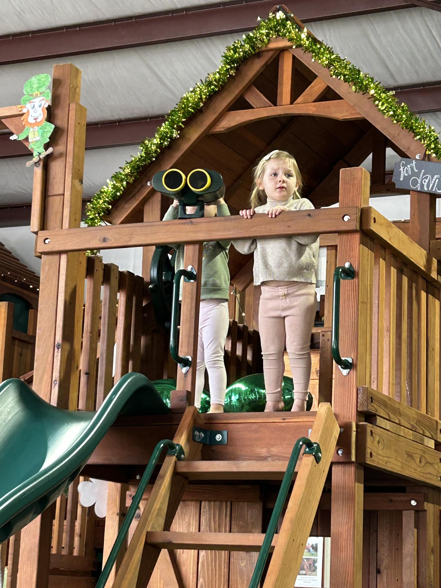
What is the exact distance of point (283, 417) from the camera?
3.40m

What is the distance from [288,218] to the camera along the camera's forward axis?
11.5 ft

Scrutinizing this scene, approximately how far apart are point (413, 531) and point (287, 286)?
1.29 m

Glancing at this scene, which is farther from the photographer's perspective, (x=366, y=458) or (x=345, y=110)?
(x=345, y=110)

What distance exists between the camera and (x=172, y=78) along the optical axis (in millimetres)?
7820

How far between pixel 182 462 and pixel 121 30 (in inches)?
195

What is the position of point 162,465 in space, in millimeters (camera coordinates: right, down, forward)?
(-213, 634, 3191)

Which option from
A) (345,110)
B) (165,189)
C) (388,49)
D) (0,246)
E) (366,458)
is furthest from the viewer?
(0,246)

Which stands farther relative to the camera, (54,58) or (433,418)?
(54,58)

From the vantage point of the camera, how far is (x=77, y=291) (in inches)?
157

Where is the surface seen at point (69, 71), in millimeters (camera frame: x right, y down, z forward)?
(-737, -1088, 4215)

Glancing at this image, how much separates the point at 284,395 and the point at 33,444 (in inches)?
57.2

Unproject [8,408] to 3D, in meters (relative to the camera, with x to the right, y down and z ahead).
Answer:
(-0.87, 0.47, 3.53)

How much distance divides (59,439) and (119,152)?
20.8ft

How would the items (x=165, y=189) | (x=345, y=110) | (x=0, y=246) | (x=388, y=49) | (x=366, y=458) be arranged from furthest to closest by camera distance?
(x=0, y=246) > (x=388, y=49) > (x=345, y=110) > (x=165, y=189) > (x=366, y=458)

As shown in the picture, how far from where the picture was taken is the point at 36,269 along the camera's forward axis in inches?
486

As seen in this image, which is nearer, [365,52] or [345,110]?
[345,110]

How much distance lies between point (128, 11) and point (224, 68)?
2565 mm

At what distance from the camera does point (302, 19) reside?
6680 millimetres

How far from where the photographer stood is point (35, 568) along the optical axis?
3547 millimetres

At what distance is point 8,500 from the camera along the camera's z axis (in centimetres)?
273

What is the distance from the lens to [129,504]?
15.2 feet

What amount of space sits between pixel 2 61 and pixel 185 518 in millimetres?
4796
